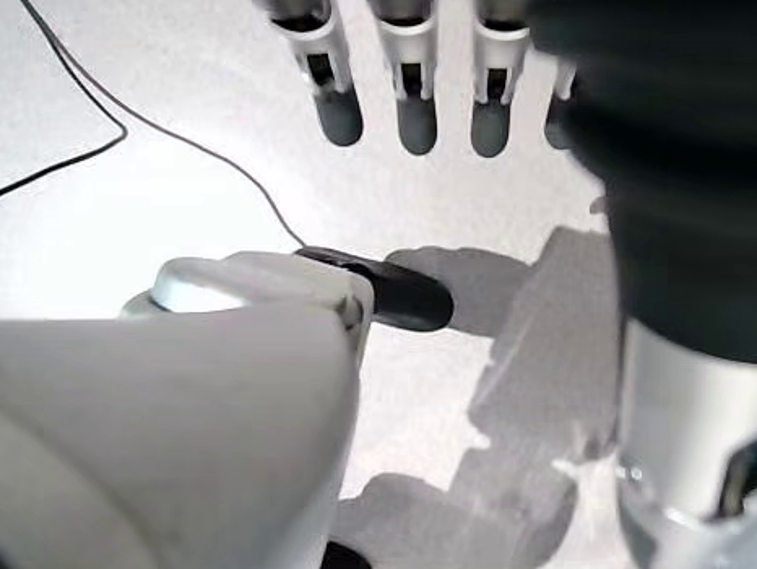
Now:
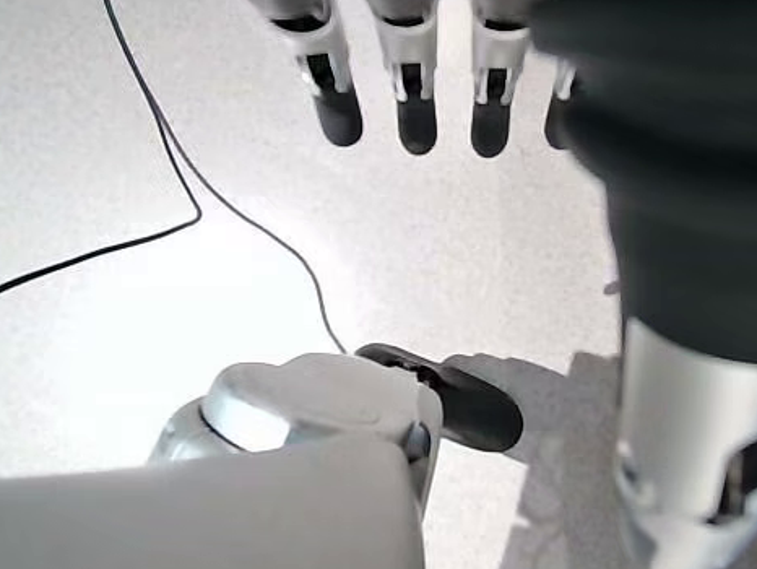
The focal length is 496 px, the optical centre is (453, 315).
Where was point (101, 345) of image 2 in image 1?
[37, 274]
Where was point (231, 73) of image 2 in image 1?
out of view
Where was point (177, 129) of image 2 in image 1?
[68, 43]
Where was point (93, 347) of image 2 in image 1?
[29, 276]
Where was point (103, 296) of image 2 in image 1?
[27, 226]
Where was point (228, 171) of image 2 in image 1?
[130, 85]
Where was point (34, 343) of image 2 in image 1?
out of view
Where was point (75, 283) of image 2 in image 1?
out of view
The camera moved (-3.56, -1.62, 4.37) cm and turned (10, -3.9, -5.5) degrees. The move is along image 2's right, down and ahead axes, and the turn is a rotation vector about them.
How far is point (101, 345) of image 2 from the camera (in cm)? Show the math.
In image 1: (37, 274)
Lens distortion: too large to triangulate
Depth by eye ≈ 46.7 cm
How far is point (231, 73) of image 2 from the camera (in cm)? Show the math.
In image 1: out of view, so can't triangulate
Depth by eye ≈ 53.5 cm
